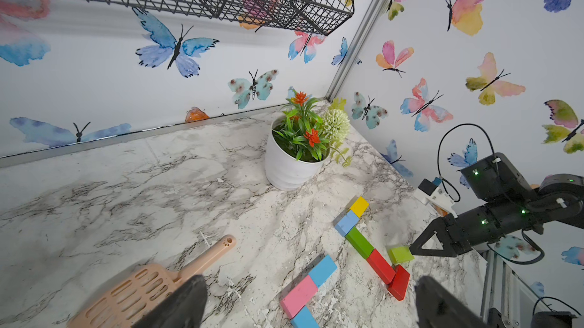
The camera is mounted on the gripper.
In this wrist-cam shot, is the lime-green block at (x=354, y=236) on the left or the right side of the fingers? right
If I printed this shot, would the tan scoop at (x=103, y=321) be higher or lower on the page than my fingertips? lower
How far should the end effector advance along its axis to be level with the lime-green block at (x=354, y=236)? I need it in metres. 0.285 metres
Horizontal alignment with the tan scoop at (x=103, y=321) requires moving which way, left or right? left
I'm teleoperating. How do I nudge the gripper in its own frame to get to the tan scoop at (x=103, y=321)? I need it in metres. left 0.231 metres / down 0.169 metres / forward 0.077 metres
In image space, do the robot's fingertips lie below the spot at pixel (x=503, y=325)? no
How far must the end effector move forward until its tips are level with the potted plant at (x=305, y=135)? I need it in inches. 11.7 inches
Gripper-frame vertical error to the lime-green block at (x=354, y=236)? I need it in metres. down 0.256 metres
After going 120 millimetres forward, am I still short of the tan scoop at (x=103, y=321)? no
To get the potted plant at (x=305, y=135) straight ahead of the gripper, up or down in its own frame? down
